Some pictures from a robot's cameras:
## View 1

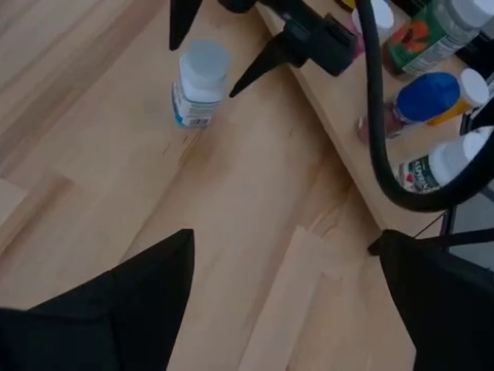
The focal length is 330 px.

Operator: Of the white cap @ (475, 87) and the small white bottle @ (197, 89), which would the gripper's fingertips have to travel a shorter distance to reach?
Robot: the small white bottle
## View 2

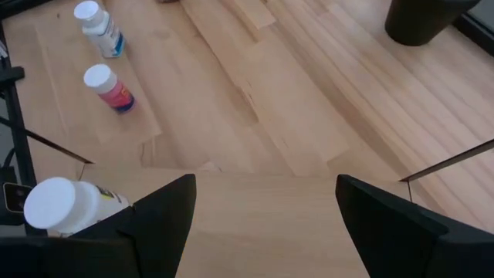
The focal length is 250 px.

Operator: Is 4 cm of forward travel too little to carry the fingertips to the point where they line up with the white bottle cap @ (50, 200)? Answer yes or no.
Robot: yes
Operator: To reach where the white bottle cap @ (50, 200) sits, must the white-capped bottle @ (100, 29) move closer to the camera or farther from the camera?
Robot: closer
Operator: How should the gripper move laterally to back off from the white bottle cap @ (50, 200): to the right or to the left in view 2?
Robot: right
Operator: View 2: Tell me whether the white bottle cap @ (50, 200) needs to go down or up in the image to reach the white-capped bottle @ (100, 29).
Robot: up
